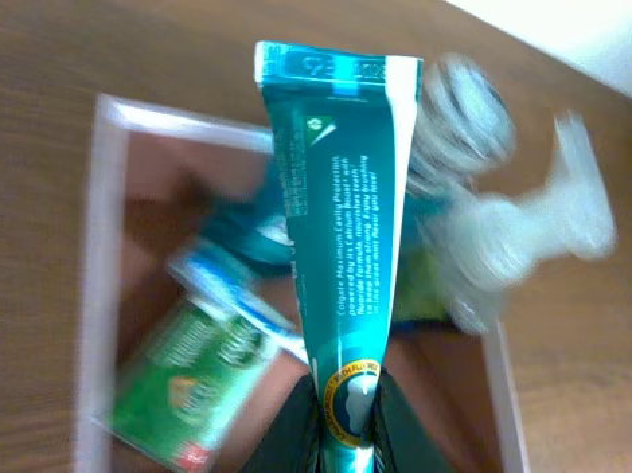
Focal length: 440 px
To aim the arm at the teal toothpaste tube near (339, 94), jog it 0.001 m left and 0.062 m up.
